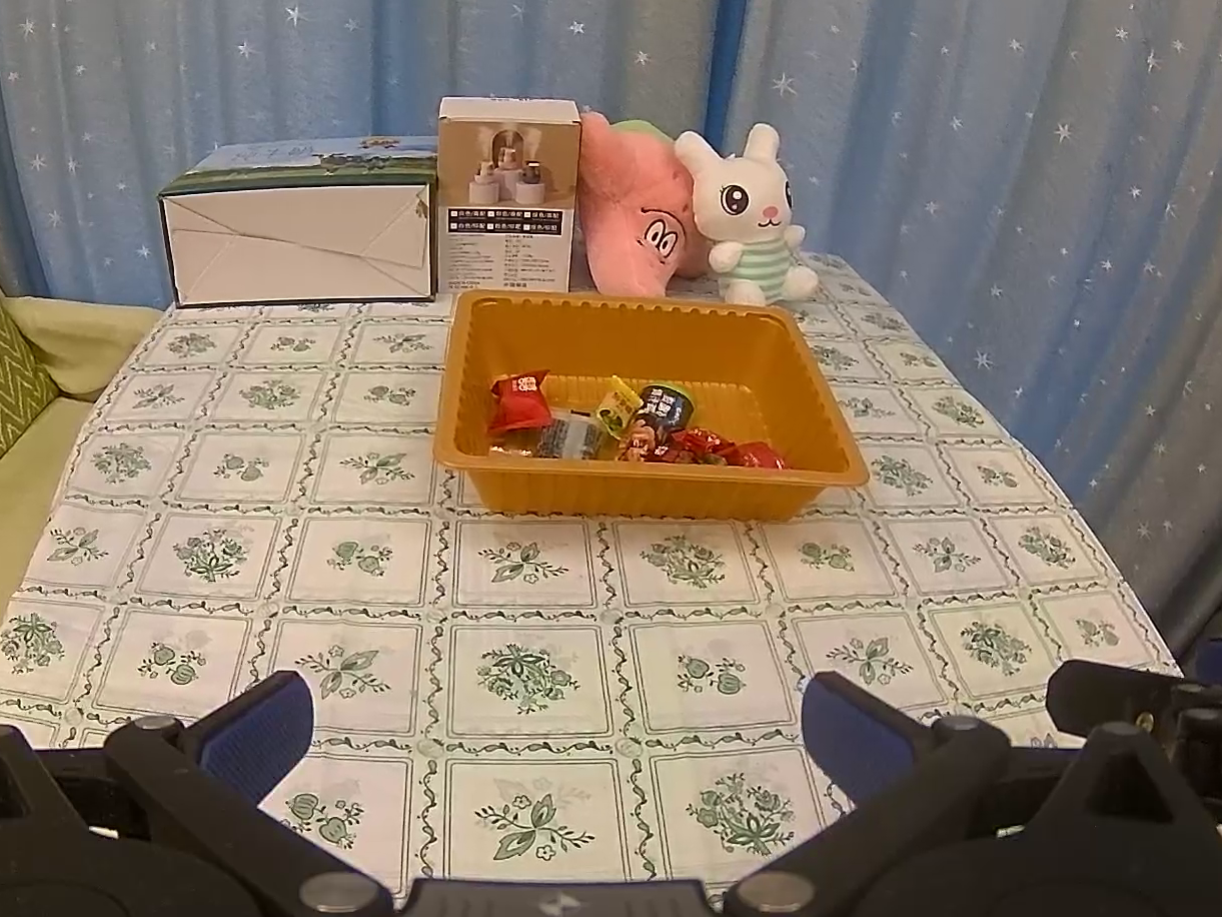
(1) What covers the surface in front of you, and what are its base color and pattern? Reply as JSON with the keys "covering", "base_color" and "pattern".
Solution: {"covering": "tablecloth", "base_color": "white", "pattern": "green plant motifs in squares"}
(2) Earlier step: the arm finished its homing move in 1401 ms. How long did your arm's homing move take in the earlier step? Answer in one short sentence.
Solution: The homing move took 1401 ms.
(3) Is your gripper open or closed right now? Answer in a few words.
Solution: It is open.
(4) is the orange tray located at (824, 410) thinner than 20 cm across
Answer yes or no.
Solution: No.
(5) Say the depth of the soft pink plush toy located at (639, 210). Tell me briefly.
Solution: It's roughly 68.8 cm from the lens.
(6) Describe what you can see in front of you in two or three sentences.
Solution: An orange-yellow plastic bin holding several small, colorful wrapped items sits on a table with a patterned cloth. Behind it are two boxes, a pink plush toy and a white rabbit plush in a green-striped top. Blue curtains with white stars hang in the background.
